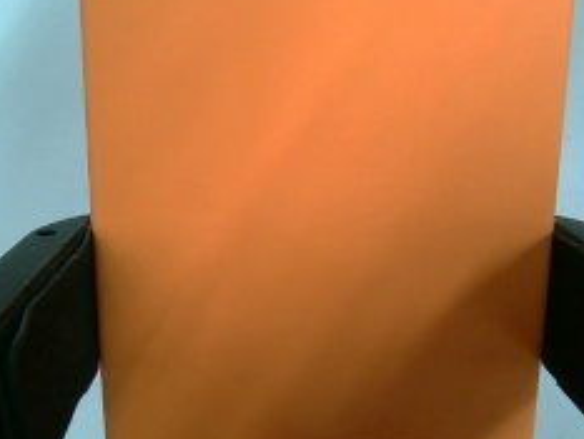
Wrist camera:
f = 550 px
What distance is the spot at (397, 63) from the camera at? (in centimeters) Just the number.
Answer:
8.0
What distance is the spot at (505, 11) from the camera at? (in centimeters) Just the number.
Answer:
7.9
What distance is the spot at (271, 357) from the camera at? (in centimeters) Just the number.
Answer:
8.5
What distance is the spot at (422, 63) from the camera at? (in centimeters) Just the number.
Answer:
8.0
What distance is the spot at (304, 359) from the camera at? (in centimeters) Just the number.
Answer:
8.5
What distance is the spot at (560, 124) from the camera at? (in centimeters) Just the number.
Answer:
8.1
